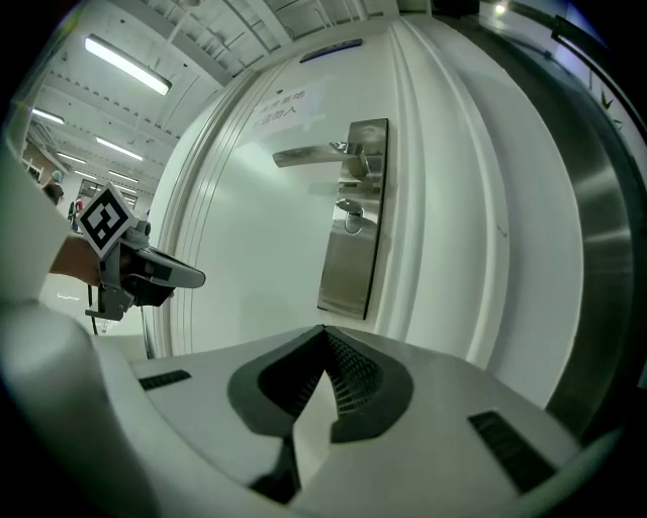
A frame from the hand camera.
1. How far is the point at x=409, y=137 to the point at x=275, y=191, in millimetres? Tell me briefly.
The straight-line distance between the point at x=409, y=137 and the point at x=275, y=191 is 257 millimetres.
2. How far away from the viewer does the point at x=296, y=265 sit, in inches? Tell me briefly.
The point at x=296, y=265 appears at a camera distance of 9.6 inches.
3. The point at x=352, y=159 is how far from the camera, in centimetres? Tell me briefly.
In this image, the depth of the point at x=352, y=159 is roughly 17.0 centimetres.
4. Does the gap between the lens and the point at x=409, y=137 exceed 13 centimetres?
yes
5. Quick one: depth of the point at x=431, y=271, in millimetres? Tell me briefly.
The camera is separated from the point at x=431, y=271 by 138 millimetres.
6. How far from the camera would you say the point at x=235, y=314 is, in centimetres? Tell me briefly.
The depth of the point at x=235, y=314 is 29.1 centimetres.
